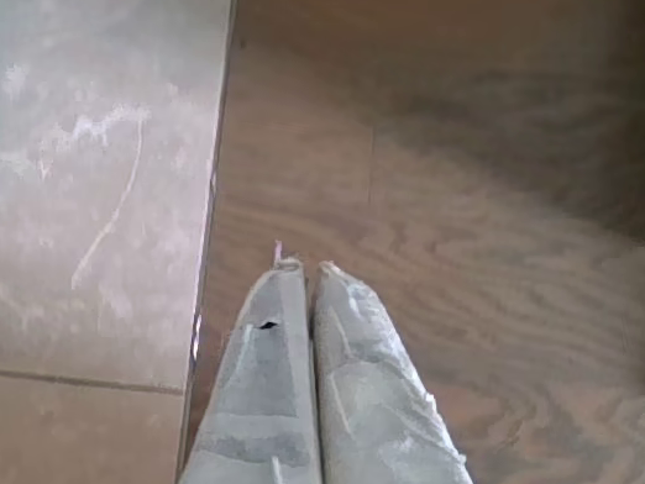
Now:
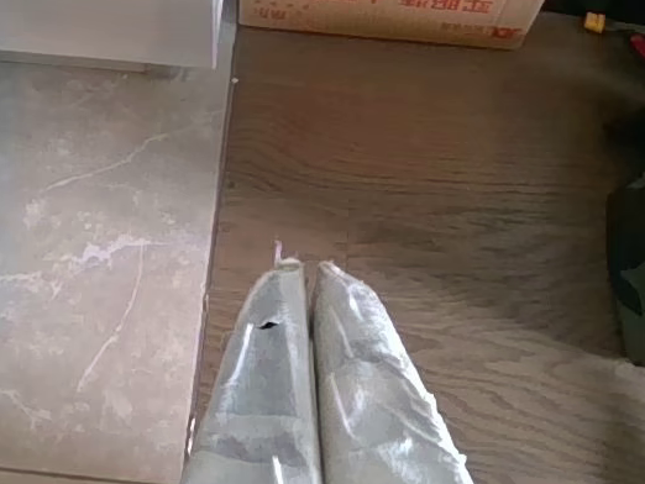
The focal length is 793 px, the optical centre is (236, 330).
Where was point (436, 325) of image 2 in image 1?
[471, 212]
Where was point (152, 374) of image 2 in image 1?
[154, 268]
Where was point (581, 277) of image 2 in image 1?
[640, 156]
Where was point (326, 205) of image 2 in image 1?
[352, 70]
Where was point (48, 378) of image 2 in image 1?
[39, 272]
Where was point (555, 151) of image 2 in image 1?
[622, 3]
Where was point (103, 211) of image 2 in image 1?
[95, 78]
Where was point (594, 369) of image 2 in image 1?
out of view
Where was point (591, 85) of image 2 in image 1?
out of view
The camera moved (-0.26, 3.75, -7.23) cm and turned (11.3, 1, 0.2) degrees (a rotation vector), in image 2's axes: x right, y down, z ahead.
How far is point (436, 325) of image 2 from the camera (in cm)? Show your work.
Same point in image 1: (471, 212)
Lens distortion: small
Corrected for the turn = (471, 212) rotated by (-11.3, -1, -0.2) degrees = (454, 369)
Shift in y = 369 − 325 = 44 px
Pixels from centre = 369 − 330 = 39 px
Depth = (focal length × move down − pixels from centre × move ahead) ÷ shift = (793 × 3.75 − 39 × (-7.23)) ÷ 44 = (2973.75 − (-281.97)) ÷ 44 = 3255.72 ÷ 44 = 74.0 cm
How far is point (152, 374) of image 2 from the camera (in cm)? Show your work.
Same point in image 1: (154, 268)
Lens distortion: small
Corrected for the turn = (154, 268) rotated by (-11.3, -1, -0.2) degrees = (140, 425)
Shift in y = 425 − 374 = 51 px
Pixels from centre = 425 − 330 = 95 px
Depth = (focal length × move down − pixels from centre × move ahead) ÷ shift = (793 × 3.75 − 95 × (-7.23)) ÷ 51 = (2973.75 − (-686.85)) ÷ 51 = 3660.6 ÷ 51 = 71.8 cm
